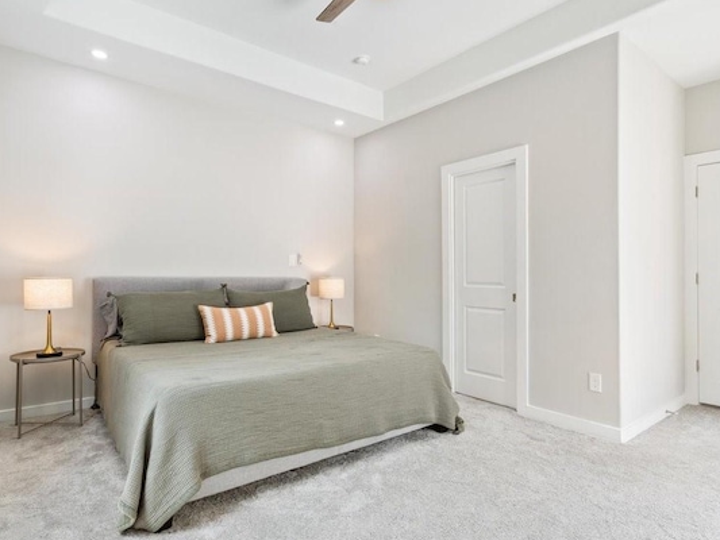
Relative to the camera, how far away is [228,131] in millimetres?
4316

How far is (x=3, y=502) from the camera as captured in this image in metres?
2.11

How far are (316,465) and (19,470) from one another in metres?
1.56

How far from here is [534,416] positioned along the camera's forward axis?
334 cm

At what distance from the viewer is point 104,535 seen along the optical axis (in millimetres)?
1860

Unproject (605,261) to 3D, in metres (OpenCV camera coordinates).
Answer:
(1.60, -0.06, 2.96)

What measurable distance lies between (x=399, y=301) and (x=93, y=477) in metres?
2.96

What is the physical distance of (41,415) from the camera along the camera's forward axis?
3385mm

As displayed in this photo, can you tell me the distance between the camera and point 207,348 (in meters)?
3.12

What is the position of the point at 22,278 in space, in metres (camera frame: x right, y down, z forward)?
(-2.43, 0.06, 3.32)

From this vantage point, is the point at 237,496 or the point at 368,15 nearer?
the point at 237,496

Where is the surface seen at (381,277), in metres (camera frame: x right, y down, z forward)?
(0.23, 0.08, 4.85)

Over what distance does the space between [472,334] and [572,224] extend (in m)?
1.27

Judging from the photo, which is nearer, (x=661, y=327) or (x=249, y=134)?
(x=661, y=327)

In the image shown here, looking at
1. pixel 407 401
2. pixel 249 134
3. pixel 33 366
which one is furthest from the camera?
pixel 249 134

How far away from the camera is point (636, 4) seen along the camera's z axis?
2637 mm

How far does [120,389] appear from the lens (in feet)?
8.58

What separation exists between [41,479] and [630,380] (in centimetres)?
345

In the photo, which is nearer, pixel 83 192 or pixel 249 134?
pixel 83 192

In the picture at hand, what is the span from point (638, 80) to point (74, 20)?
371 cm

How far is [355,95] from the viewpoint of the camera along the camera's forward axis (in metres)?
4.34

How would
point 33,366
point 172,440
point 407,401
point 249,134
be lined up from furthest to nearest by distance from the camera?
point 249,134 → point 33,366 → point 407,401 → point 172,440

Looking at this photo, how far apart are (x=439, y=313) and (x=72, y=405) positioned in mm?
3050
